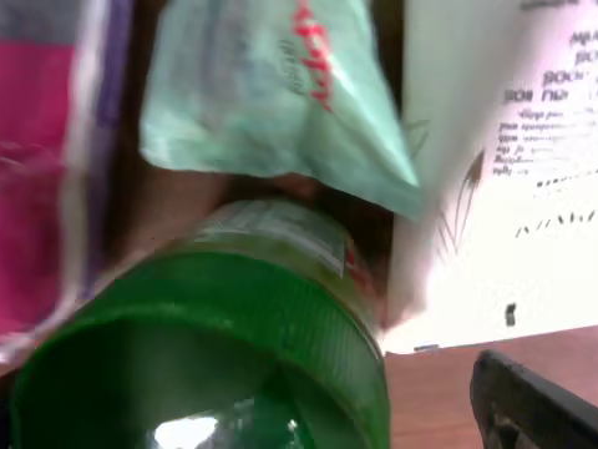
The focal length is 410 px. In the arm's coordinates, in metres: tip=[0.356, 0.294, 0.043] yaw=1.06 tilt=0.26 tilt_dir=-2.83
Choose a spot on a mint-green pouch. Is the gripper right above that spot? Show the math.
Mint-green pouch: at (274, 100)
Going straight down, the gripper lands at: (298, 287)
Error right in the image ≈ -0.001 m
Error up in the image ≈ 0.061 m
Image right, in the arm's axes = (cos(yaw), sin(yaw)) = (cos(1.06), sin(1.06)) = (0.489, 0.872)
Image up, in the arm's axes = (-sin(yaw), cos(yaw)) = (-0.872, 0.489)
Move = error right × image right + error up × image up = -0.001 × (0.489, 0.872) + 0.061 × (-0.872, 0.489) = (-0.054, 0.029) m
Target = tip + move = (0.356, 0.294) + (-0.054, 0.029) = (0.302, 0.323) m
Length of the move = √((-0.054)² + 0.029²) = 0.061 m
Lined up (within 0.02 m)? 0.061 ≥ 0.02, so no
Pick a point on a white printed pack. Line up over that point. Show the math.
White printed pack: at (536, 164)
Going straight down, the gripper lands at: (298, 287)
Error right in the image ≈ 0.054 m
Error up in the image ≈ 0.050 m
Image right, in the arm's axes = (cos(yaw), sin(yaw)) = (cos(1.06), sin(1.06)) = (0.489, 0.872)
Image up, in the arm's axes = (-sin(yaw), cos(yaw)) = (-0.872, 0.489)
Move = error right × image right + error up × image up = 0.054 × (0.489, 0.872) + 0.050 × (-0.872, 0.489) = (-0.017, 0.072) m
Target = tip + move = (0.356, 0.294) + (-0.017, 0.072) = (0.339, 0.366) m
Length of the move = √((-0.017)² + 0.072²) = 0.074 m
Lined up already (within 0.02 m)? 0.074 ≥ 0.02, so no
